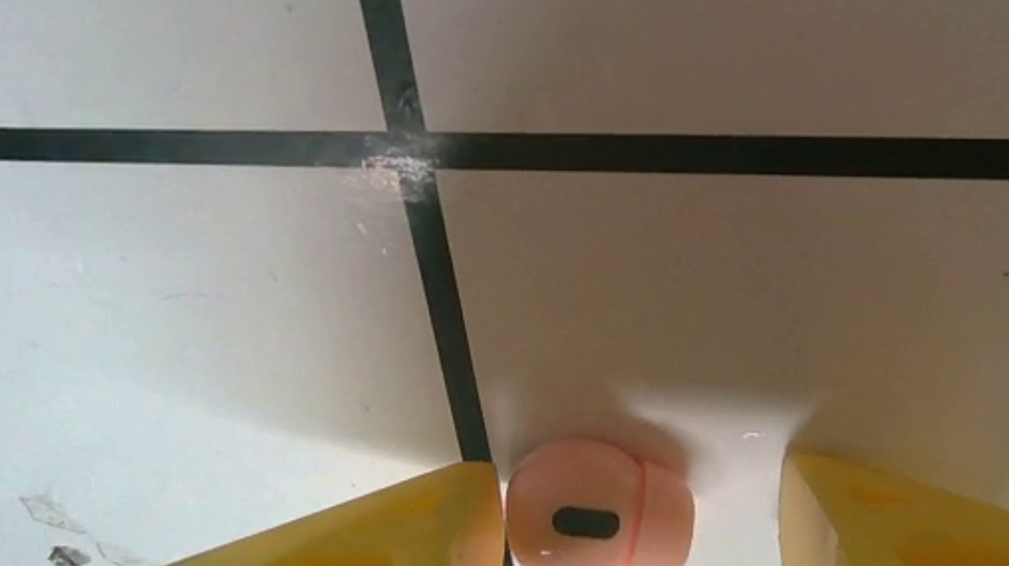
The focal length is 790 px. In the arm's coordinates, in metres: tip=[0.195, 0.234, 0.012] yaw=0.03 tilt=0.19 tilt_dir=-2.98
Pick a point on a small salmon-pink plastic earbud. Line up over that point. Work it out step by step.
Small salmon-pink plastic earbud: at (596, 511)
Where the gripper would land: (638, 500)
Offset right in the image ≈ -0.004 m
Offset up in the image ≈ 0.003 m
Image right, in the arm's axes = (cos(yaw), sin(yaw)) = (cos(0.03), sin(0.03)) = (1.000, 0.030)
Image up, in the arm's axes = (-sin(yaw), cos(yaw)) = (-0.030, 1.000)
Move = offset right × image right + offset up × image up = -0.004 × (1.000, 0.030) + 0.003 × (-0.030, 1.000) = (-0.004, 0.003) m
Goal = tip + move = (0.195, 0.234) + (-0.004, 0.003) = (0.191, 0.237) m
Distance to move = √((-0.004)² + 0.003²) = 0.005 m
Lined up before the move (within 0.02 m)? 0.005 < 0.02, so yes
